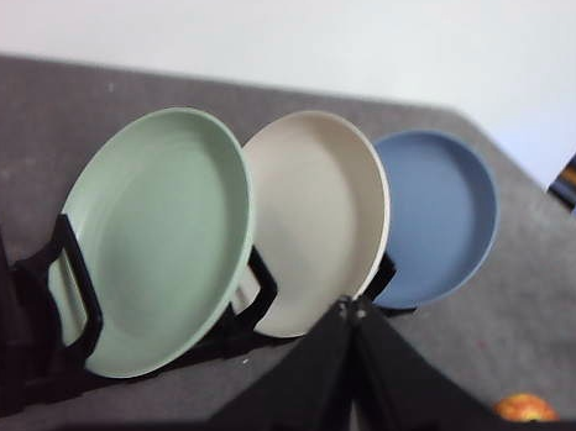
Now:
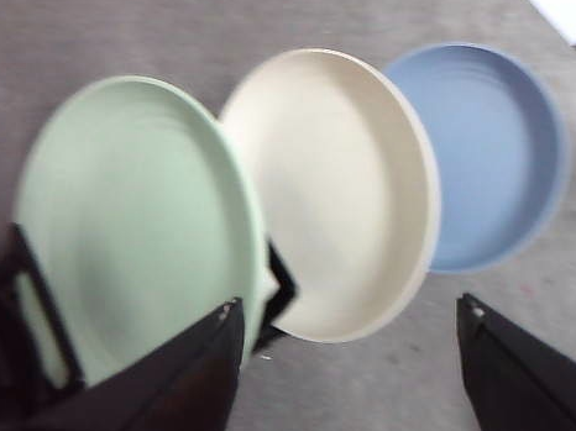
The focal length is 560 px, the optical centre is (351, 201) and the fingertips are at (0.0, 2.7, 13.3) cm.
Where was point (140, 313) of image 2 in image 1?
[151, 287]
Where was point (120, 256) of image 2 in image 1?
[140, 247]
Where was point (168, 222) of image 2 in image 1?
[182, 219]
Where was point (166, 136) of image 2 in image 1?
[190, 157]
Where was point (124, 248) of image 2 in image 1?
[144, 241]
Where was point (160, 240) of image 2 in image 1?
[174, 232]
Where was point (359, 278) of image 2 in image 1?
[327, 283]
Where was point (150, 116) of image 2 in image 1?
[180, 142]
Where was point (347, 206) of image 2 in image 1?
[322, 230]
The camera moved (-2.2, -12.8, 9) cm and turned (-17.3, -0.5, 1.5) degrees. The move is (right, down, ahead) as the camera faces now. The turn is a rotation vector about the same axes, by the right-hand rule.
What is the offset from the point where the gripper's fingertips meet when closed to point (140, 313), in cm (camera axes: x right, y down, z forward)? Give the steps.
In image 1: (151, 287)
Lens distortion: small
With the camera's turn undone = (151, 287) rotated by (17.3, 0.5, -1.5) degrees = (157, 122)
Shift in y = 122 - 313 = -191 px
Pixels from centre = 122 - 201 = -79 px
Depth = (focal length * move down - pixels from centre * move ahead) / shift = (560 * (-12.8) - (-79) * 9) / (-191) = (-7168 - (-711)) / (-191) = -6457 / (-191) = 33.8 cm
Right of the camera = (x - centre x) * depth / focal length = (140 - 351) * 33.8 / 560 = -12.7 cm
Down from the camera = (y - centre y) * depth / focal length = (313 - 201) * 33.8 / 560 = 6.8 cm
Offset = (right, down, depth) - fingertips = (-12.7, 6.8, 33.8) - (0.0, 2.7, 13.3) = (-12.7, 4.1, 20.5) cm
Would closing now pinch that exact spot? no
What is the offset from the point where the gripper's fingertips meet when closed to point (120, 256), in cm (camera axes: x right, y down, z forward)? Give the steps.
In image 1: (140, 247)
Lens distortion: small
With the camera's turn undone = (140, 247) rotated by (17.3, 0.5, -1.5) degrees = (141, 82)
Shift in y = 82 - 256 = -174 px
Pixels from centre = 82 - 201 = -119 px
Depth = (focal length * move down - pixels from centre * move ahead) / shift = (560 * (-12.8) - (-119) * 9) / (-174) = (-7168 - (-1071)) / (-174) = -6097 / (-174) = 35.0 cm
Right of the camera = (x - centre x) * depth / focal length = (120 - 351) * 35.0 / 560 = -14.4 cm
Down from the camera = (y - centre y) * depth / focal length = (256 - 201) * 35.0 / 560 = 3.4 cm
Offset = (right, down, depth) - fingertips = (-14.4, 3.4, 35.0) - (0.0, 2.7, 13.3) = (-14.4, 0.7, 21.7) cm
Would closing now pinch that exact spot? no
